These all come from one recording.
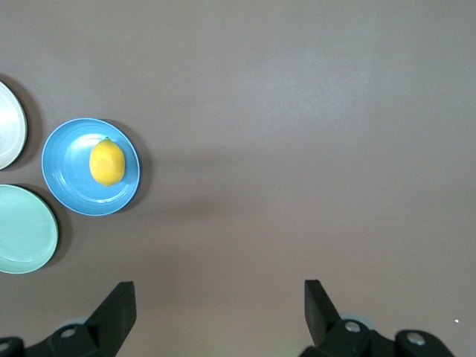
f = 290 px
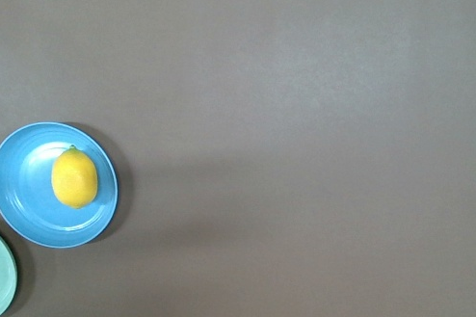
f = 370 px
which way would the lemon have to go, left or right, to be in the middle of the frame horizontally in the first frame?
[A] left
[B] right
[B] right
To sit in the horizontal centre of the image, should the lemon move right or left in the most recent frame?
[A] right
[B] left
[A] right
